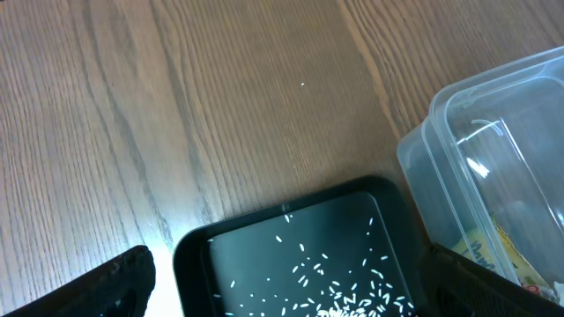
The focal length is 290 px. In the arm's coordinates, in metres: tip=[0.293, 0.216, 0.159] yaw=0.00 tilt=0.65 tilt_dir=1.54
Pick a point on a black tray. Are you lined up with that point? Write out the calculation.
Black tray: pixel (232, 251)
Where the gripper would land if lowered straight down: (278, 233)
Offset right in the image ≈ -0.042 m
Offset up in the image ≈ -0.016 m
Image right, in the arm's axes = (cos(yaw), sin(yaw)) = (cos(0.00), sin(0.00)) = (1.000, 0.000)
Image up, in the arm's axes = (-sin(yaw), cos(yaw)) = (0.000, 1.000)
Move = offset right * image right + offset up * image up = -0.042 * (1.000, 0.000) + (-0.016) * (0.000, 1.000) = (-0.042, -0.016) m
New position = tip + move = (0.293, 0.216) + (-0.042, -0.016) = (0.251, 0.200) m
Length of the move = sqrt((-0.042)^2 + (-0.016)^2) = 0.045 m
Lined up (within 0.02 m)? 0.045 >= 0.02, so no
